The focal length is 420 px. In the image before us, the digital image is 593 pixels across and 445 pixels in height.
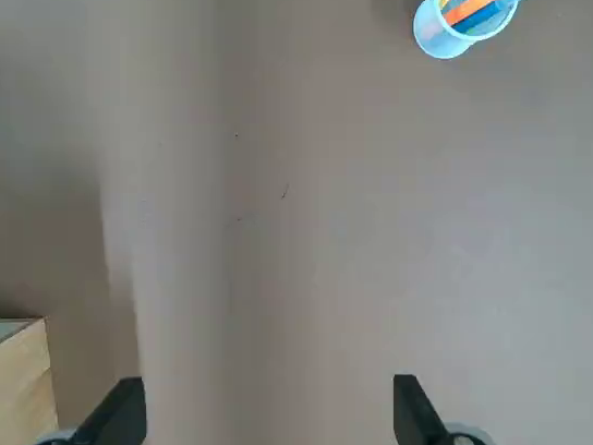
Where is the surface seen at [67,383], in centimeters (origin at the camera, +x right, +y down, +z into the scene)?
(-34.0, 23.9, 61.6)

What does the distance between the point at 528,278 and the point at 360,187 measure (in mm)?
270

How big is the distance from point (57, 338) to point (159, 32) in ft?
1.490

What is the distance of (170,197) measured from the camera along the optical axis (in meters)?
0.578

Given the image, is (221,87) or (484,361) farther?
(484,361)

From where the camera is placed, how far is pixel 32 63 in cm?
55.6

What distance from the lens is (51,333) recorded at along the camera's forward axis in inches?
23.87

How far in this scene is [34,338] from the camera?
580mm

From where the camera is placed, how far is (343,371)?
609 millimetres

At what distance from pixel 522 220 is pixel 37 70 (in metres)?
0.683

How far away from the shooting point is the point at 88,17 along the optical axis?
0.548m

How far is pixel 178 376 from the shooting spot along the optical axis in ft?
2.011

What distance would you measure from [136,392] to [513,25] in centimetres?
61.1

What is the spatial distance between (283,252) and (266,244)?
26 millimetres

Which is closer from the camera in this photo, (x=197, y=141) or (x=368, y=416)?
(x=197, y=141)

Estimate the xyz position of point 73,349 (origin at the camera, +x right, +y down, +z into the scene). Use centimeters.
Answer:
(-32.6, 18.6, 60.9)

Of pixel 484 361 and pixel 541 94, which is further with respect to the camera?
pixel 484 361

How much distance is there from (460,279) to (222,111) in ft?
1.310

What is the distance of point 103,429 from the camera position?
0.108 m

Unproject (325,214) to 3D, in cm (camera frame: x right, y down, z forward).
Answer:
(3.9, -1.1, 57.9)

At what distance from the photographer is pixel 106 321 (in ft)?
1.977
